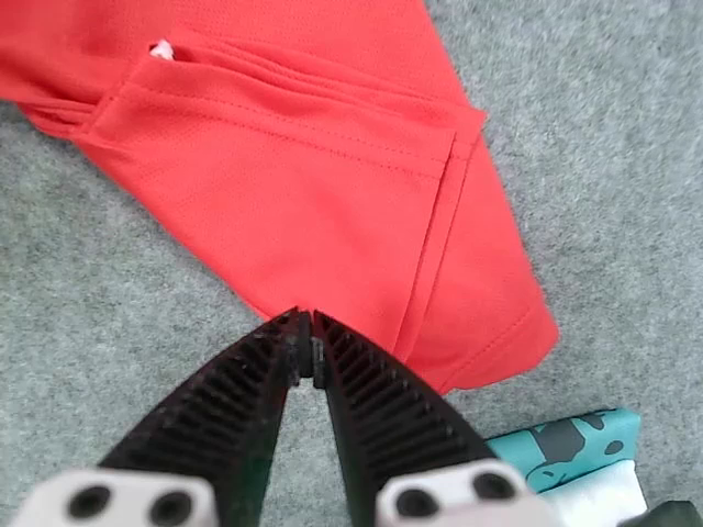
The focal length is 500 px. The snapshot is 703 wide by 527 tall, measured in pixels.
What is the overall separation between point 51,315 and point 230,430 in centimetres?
15.2

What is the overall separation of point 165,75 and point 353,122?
67 mm

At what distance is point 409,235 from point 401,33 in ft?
0.249

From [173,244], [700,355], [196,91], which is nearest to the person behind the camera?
[196,91]

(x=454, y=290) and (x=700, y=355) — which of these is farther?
(x=700, y=355)

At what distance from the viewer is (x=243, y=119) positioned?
179 millimetres

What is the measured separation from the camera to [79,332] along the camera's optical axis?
0.209 m

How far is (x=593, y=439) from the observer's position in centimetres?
23.9

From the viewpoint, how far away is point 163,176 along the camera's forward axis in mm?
180

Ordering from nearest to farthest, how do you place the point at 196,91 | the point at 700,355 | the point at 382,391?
1. the point at 382,391
2. the point at 196,91
3. the point at 700,355

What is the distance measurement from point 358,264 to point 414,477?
0.126 metres

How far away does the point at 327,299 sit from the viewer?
0.204 meters

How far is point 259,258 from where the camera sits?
194 millimetres

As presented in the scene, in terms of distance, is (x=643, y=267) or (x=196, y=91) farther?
(x=643, y=267)

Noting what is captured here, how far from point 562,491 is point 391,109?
199 mm

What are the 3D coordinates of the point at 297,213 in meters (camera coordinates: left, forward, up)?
(0.019, 0.192, 0.017)

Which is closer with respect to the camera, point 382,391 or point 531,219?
point 382,391

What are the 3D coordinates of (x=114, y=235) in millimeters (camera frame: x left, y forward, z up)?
(90, 197, 8)

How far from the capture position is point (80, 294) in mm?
203

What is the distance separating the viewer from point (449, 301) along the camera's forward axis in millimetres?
212

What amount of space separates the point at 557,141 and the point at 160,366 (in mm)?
192

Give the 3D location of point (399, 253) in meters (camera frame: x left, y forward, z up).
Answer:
(-0.022, 0.202, 0.002)

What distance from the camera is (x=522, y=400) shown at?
0.245 m
